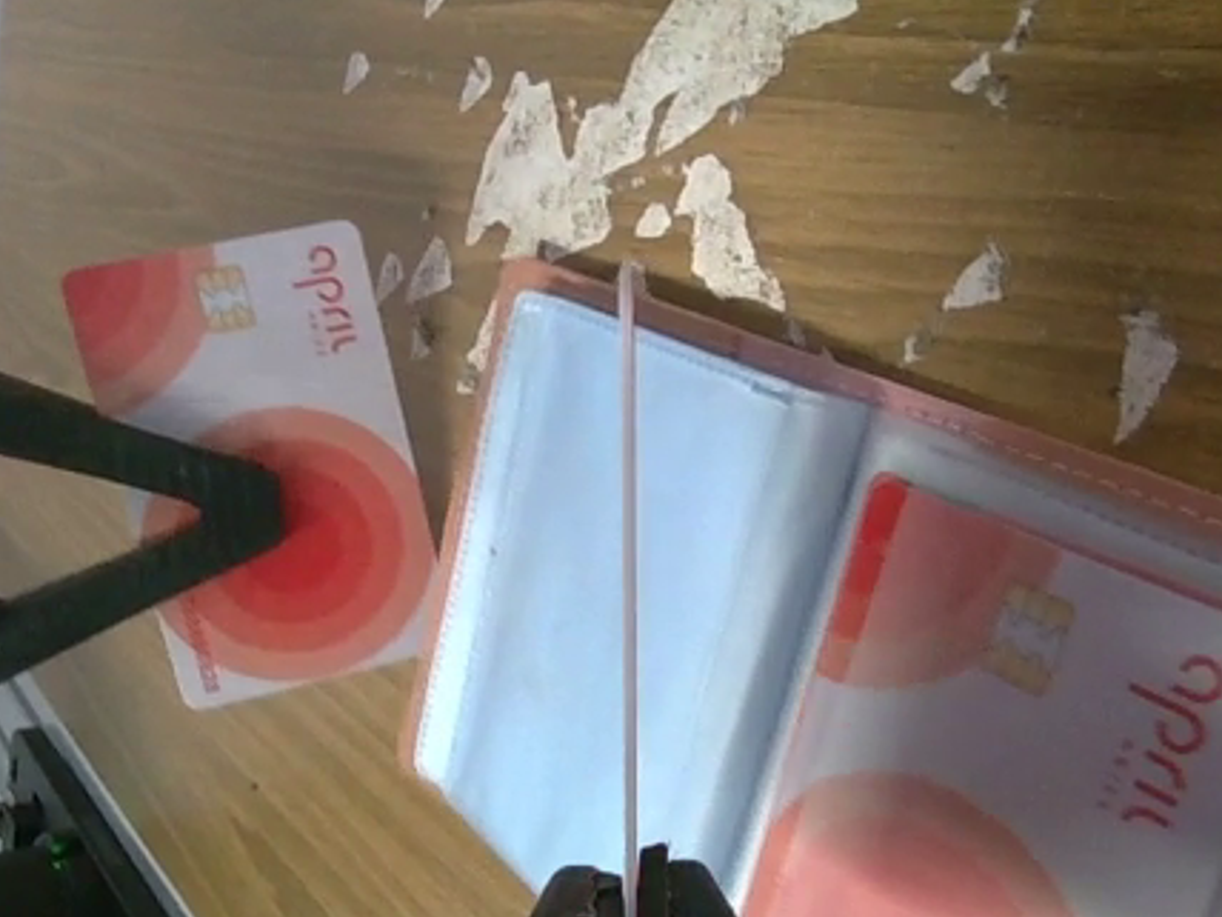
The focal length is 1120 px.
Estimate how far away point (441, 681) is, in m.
0.210
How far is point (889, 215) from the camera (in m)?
0.149
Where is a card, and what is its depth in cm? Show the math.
Position in the image: (238, 347)
Opposite edges: (207, 247), (315, 679)
Size in the image = √((315 - 207)² + (679 - 247)²) = 445 px
Physical size ≈ 8.4 cm
Distance = focal length × physical size / size in the image = 1120 × 8.4 / 445 = 21.1 cm
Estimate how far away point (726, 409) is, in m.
0.154
